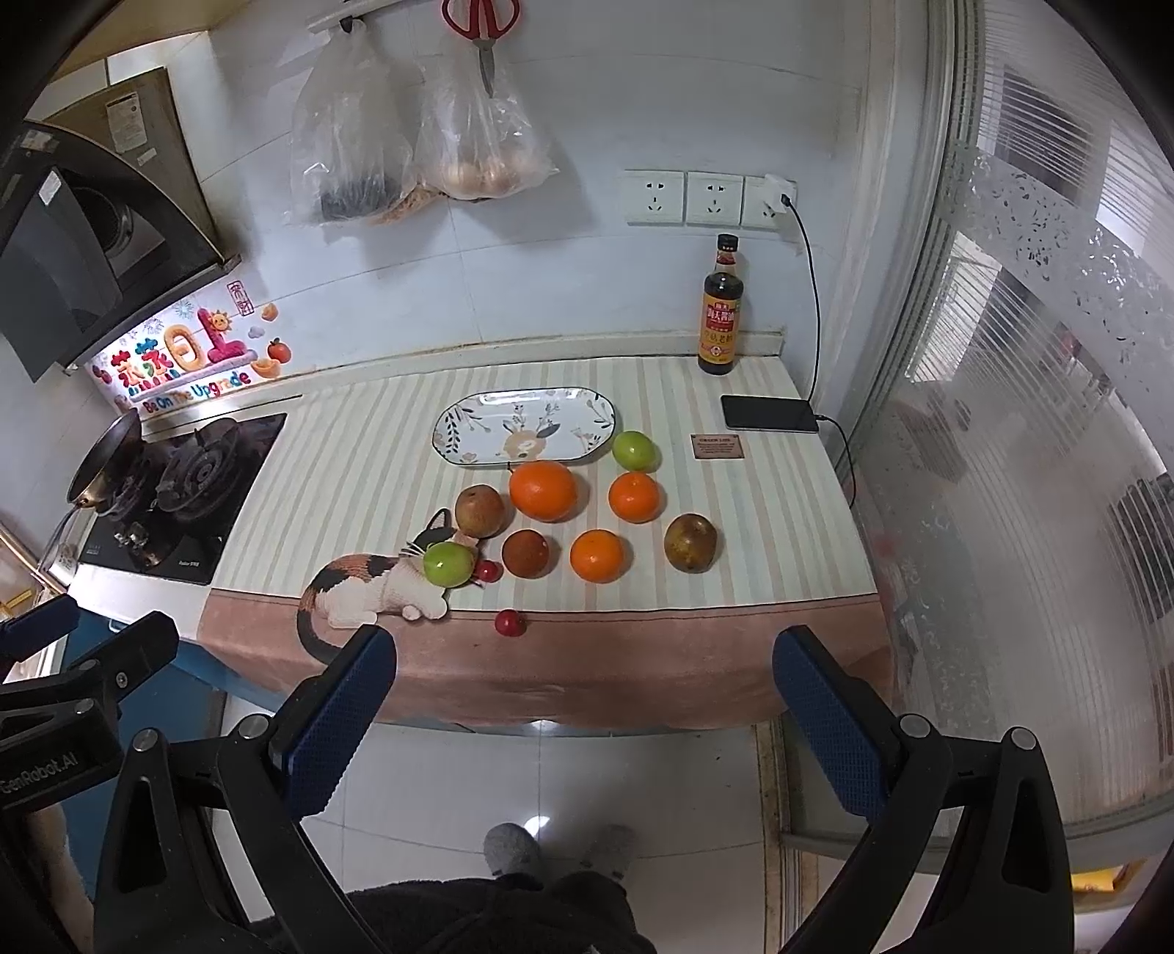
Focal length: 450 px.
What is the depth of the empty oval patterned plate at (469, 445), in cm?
69.3
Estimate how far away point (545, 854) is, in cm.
90.7
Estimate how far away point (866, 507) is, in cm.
68.0
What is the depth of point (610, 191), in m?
0.556
